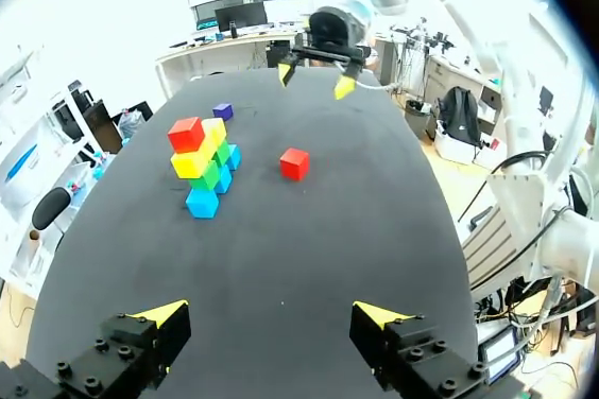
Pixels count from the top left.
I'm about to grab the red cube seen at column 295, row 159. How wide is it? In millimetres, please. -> About 39 mm.
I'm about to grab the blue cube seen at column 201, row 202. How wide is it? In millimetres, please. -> About 43 mm.
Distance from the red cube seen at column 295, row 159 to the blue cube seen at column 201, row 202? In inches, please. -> About 5.5 in.
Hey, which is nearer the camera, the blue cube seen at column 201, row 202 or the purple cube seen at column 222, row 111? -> The blue cube.
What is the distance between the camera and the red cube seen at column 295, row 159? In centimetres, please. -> About 29.8 cm.
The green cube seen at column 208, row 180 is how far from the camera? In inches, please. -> About 10.6 in.
